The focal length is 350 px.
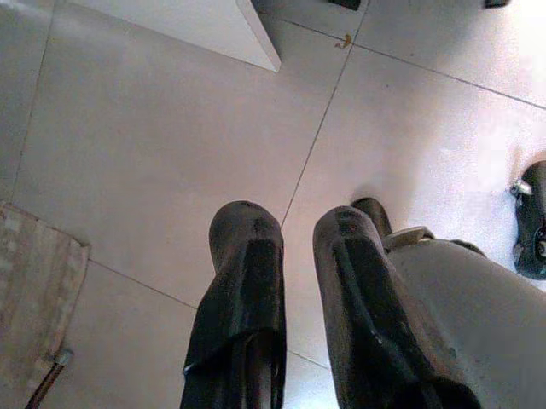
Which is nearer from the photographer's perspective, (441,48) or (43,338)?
(441,48)

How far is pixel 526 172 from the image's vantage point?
1.826 ft

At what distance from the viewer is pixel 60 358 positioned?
0.780 m

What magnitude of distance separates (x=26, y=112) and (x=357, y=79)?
689 mm

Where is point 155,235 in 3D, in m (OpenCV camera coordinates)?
(-0.245, 0.069, 0.703)

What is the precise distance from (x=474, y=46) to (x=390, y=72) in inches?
5.26

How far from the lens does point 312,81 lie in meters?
0.598

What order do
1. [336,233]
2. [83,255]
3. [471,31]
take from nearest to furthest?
[336,233] < [471,31] < [83,255]

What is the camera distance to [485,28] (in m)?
0.541

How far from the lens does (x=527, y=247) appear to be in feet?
1.824

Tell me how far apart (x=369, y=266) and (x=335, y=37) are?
0.596 m

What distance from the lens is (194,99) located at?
644 millimetres

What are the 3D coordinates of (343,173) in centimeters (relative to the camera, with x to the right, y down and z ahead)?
(11.9, -5.0, 61.0)

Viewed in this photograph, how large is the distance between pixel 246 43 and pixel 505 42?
40.7cm

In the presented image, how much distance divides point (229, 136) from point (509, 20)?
49.0cm

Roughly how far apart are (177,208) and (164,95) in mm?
219

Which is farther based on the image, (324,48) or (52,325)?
(52,325)

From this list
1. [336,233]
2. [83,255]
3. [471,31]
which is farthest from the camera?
[83,255]

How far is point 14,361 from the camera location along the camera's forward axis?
82.5cm

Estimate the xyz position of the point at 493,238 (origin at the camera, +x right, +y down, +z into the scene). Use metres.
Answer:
(0.368, 0.062, 0.580)

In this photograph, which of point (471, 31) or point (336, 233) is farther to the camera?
point (471, 31)

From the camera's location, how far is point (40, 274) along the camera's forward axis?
30.52 inches

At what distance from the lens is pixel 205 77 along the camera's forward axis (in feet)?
2.082
